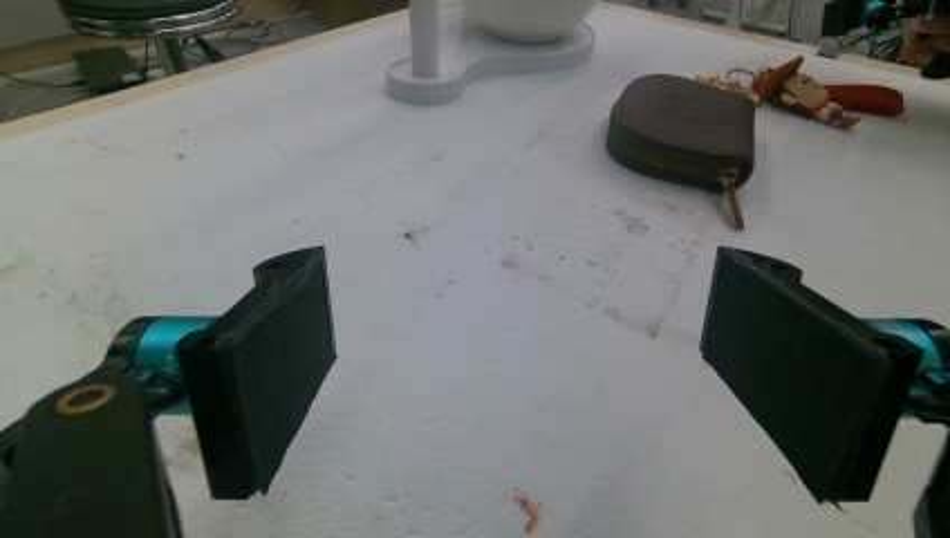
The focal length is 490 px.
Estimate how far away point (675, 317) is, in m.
0.21
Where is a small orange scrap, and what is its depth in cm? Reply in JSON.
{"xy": [523, 501], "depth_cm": 14.6}
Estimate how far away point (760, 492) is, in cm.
15.2
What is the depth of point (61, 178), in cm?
25.9
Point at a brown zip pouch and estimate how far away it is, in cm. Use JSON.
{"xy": [682, 133], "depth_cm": 28.3}
